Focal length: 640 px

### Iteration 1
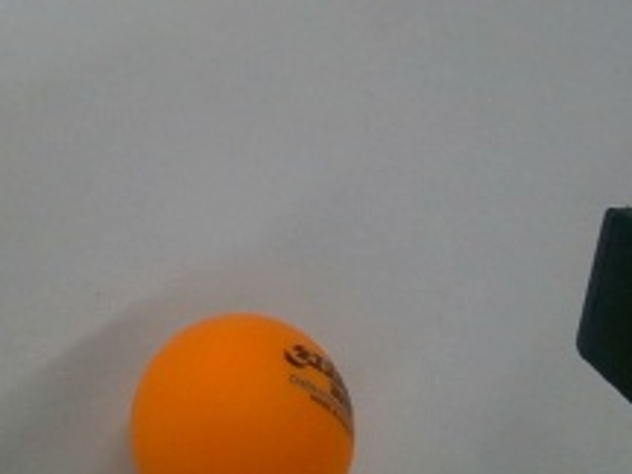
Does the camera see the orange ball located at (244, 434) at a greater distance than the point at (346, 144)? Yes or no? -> No.

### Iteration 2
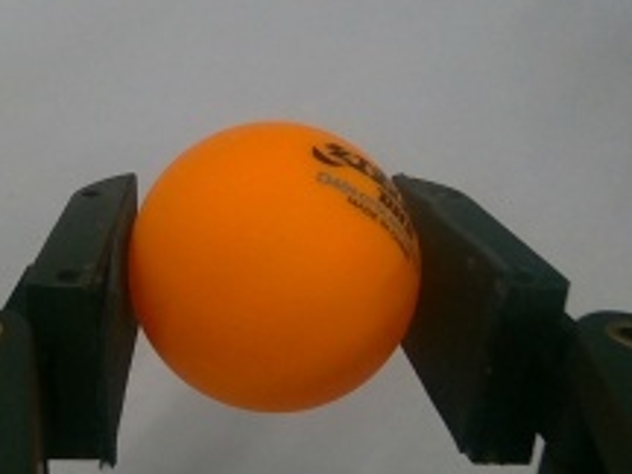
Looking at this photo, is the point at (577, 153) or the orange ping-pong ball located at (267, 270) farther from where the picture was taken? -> point at (577, 153)

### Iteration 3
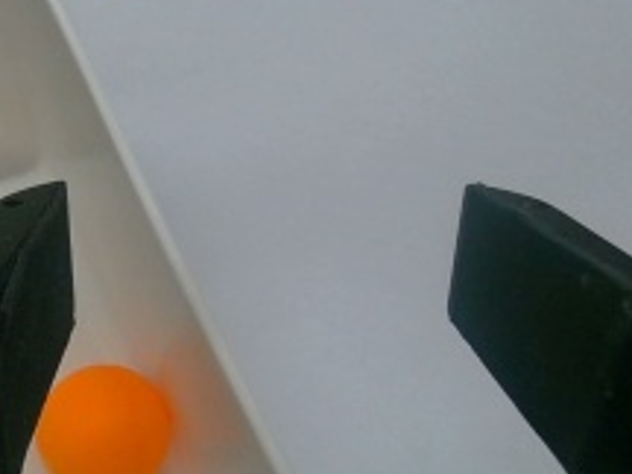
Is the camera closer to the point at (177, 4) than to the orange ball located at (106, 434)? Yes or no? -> No.
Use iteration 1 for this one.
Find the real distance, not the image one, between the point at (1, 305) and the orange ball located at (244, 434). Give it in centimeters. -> 6.8
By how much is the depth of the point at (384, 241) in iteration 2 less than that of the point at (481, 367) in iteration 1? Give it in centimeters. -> 7.9
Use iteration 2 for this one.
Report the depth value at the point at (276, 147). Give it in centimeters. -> 8.7
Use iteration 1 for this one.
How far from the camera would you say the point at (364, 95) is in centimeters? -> 20.4
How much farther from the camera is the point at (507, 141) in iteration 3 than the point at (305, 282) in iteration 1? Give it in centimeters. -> 16.8
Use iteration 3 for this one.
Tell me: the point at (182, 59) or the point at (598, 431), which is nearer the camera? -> point at (598, 431)
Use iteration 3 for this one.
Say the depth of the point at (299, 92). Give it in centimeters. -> 31.0
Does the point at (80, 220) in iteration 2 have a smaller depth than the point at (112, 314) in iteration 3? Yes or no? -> Yes.
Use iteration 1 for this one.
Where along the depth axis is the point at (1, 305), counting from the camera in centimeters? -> 13.3
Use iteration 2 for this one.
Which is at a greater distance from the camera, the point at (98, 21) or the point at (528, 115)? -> point at (528, 115)
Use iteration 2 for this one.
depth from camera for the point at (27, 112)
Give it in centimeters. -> 17.7
